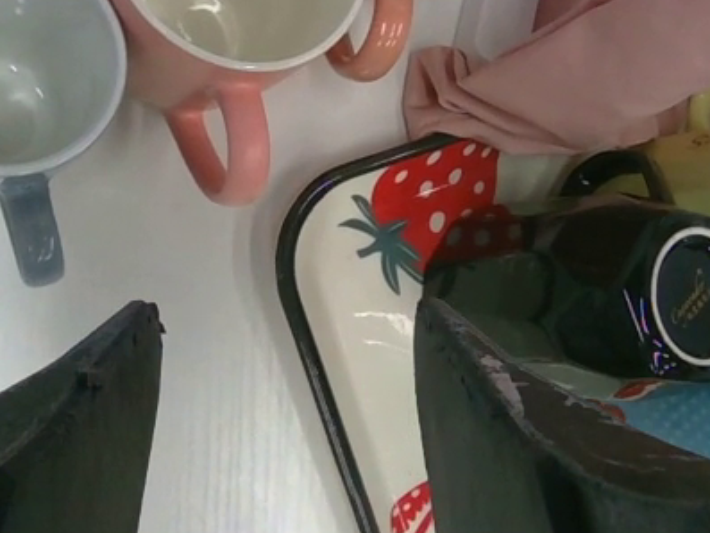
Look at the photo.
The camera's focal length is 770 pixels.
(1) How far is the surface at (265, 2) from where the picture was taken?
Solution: It's about 287 millimeters away.
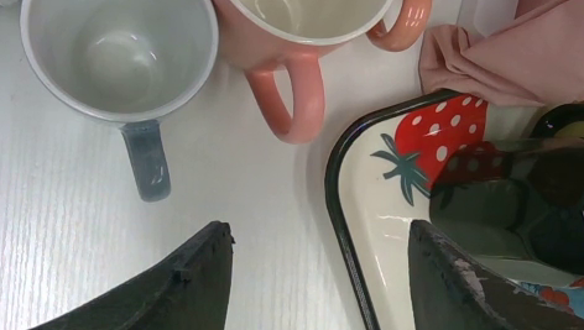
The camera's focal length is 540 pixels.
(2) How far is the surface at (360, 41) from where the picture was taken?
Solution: It's about 319 millimeters away.
